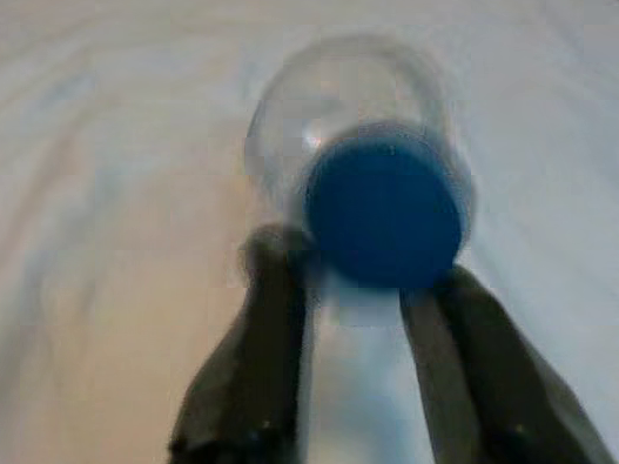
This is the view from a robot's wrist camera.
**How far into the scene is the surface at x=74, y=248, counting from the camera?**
I'd say 18.6 centimeters.

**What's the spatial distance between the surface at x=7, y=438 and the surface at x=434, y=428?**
Just about 12.2 centimeters.

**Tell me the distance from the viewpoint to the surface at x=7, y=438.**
Around 13.8 centimeters.

